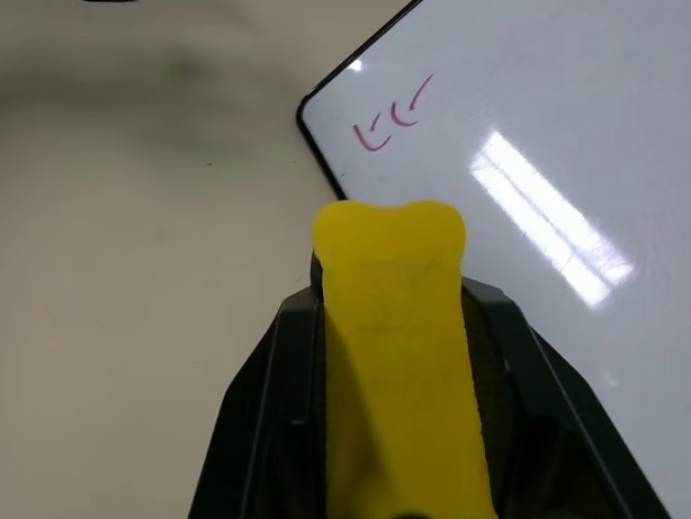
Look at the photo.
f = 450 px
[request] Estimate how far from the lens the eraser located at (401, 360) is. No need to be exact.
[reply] about 81 millimeters
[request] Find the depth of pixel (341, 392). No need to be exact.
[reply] about 78 millimeters
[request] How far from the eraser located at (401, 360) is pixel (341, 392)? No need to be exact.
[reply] about 12 millimeters
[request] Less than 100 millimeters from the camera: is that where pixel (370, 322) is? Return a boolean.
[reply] true
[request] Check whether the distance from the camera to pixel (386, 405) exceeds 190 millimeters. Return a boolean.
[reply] false
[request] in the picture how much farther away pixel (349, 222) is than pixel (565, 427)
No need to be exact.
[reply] about 34 millimeters
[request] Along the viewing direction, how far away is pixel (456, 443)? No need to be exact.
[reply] about 74 millimeters
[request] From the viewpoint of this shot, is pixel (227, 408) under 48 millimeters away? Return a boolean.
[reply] false
